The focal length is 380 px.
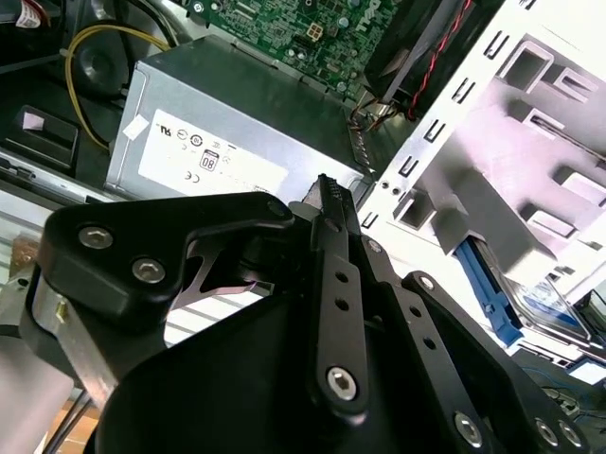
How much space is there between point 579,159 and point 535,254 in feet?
0.563

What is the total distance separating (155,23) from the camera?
305mm

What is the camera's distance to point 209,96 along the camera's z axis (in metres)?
0.193

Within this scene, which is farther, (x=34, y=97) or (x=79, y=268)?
(x=34, y=97)

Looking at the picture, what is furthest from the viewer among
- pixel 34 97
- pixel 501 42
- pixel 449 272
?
pixel 449 272

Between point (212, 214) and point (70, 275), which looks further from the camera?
point (212, 214)

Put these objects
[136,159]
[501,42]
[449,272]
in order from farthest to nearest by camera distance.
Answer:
[449,272] > [136,159] > [501,42]

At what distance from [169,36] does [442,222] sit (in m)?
0.314

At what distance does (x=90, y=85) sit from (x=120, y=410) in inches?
14.16

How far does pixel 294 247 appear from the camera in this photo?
113 mm

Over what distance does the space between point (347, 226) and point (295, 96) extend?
0.183 metres

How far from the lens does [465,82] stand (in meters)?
0.170

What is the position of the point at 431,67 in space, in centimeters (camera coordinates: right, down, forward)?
(6.1, -7.4, 17.6)

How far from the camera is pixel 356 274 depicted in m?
0.097

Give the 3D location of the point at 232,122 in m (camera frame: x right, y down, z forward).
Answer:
(-0.037, -0.055, 0.200)

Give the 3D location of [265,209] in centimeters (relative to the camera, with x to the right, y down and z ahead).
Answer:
(-1.1, -0.4, 11.1)

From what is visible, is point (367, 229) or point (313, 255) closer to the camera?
point (313, 255)

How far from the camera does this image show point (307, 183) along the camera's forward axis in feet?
0.713

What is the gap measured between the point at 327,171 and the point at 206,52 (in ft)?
0.417

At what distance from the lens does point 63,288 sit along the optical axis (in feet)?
0.232

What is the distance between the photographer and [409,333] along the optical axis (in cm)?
8.3

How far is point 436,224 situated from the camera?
40.5 cm

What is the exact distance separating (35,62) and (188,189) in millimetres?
189
